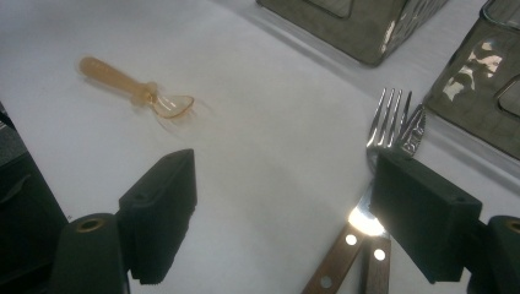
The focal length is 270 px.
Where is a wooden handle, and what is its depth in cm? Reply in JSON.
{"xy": [331, 277], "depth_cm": 14.4}
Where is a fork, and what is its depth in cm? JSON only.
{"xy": [363, 226], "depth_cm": 15.7}
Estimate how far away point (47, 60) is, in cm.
26.3
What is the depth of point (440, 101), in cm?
18.8
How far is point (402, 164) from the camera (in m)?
0.087
